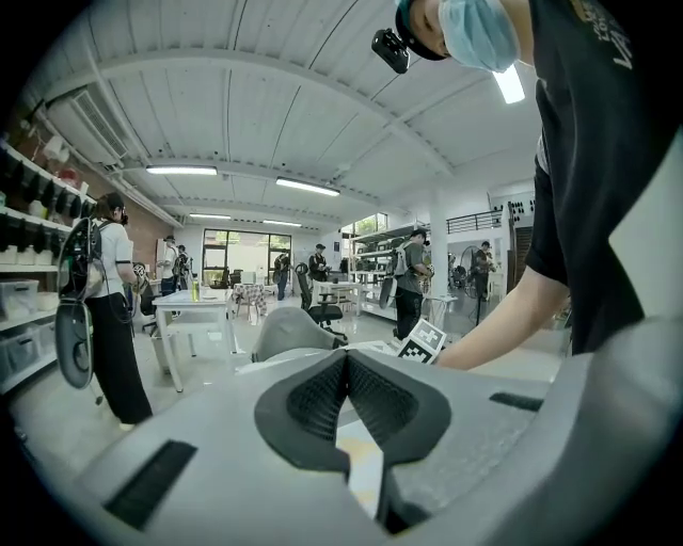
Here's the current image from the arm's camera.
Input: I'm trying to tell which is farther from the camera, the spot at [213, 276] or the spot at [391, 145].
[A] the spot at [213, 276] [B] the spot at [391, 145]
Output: A
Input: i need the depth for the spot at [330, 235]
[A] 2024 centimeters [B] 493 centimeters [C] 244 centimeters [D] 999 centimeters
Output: B
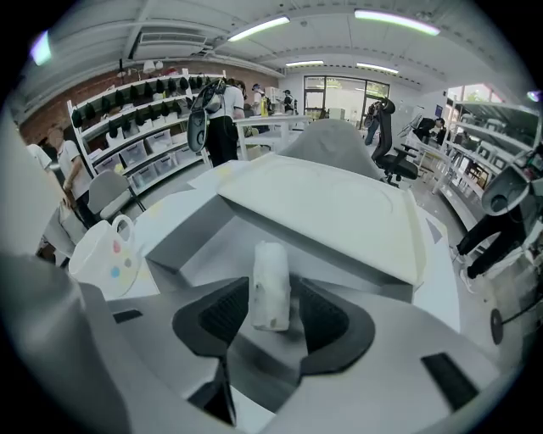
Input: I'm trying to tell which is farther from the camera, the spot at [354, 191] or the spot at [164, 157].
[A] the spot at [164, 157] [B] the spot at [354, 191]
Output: A
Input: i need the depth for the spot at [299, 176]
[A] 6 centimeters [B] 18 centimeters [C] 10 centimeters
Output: B
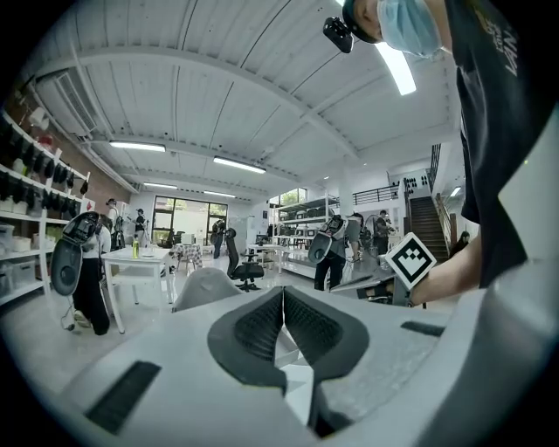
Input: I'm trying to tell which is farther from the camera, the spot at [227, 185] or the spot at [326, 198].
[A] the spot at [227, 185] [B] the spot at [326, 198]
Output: A
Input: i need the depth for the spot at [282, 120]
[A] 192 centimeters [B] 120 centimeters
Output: A
